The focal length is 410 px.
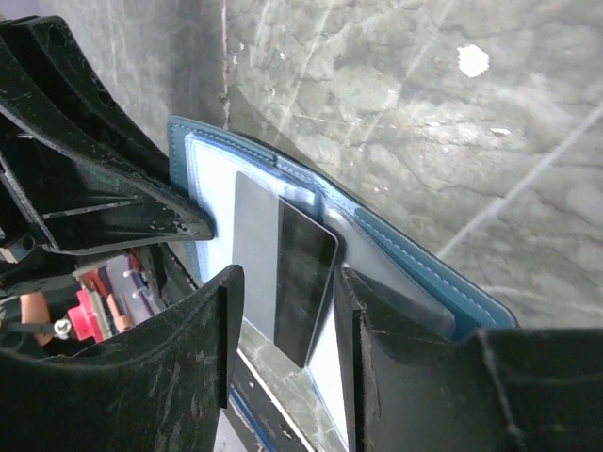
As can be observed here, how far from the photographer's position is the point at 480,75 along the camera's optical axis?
91 mm

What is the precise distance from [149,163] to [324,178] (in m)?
0.10

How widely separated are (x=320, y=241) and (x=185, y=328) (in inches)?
2.71

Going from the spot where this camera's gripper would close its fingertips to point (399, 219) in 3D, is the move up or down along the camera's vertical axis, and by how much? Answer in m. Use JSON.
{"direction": "up", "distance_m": 0.020}

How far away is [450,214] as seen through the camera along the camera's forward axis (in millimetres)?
109

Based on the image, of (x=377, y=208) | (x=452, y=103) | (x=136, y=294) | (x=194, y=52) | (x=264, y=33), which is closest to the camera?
(x=452, y=103)

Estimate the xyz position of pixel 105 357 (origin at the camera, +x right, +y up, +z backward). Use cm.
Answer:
(-3.5, -2.3, -7.3)

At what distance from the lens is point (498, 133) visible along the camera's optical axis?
0.09 m

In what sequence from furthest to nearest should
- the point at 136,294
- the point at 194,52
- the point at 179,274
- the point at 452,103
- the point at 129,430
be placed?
the point at 136,294 → the point at 179,274 → the point at 194,52 → the point at 452,103 → the point at 129,430

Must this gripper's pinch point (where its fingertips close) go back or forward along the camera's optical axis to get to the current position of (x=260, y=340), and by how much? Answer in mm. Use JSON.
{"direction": "forward", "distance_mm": 105}

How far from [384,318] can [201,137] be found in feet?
0.41

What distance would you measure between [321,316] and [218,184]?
7.5 centimetres

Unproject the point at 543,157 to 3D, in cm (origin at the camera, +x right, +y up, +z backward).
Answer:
(5.1, 1.4, -8.5)

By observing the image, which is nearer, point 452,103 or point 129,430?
point 129,430

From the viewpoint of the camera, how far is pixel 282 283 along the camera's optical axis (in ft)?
0.59

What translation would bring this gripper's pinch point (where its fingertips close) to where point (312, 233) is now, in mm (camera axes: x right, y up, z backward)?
(8, 15, -2)

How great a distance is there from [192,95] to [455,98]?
16.2 cm

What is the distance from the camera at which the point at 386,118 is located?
11.7 cm

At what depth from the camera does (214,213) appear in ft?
0.65

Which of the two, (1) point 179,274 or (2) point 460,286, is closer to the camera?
(2) point 460,286

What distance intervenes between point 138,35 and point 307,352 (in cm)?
22.4

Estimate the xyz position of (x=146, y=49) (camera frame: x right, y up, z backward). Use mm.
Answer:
(-98, 112, -257)

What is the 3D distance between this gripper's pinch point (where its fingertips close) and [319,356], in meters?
0.06

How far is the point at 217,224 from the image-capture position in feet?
0.65

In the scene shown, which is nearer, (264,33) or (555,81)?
(555,81)

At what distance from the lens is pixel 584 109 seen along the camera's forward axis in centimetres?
7.7

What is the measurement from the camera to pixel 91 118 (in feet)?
0.63
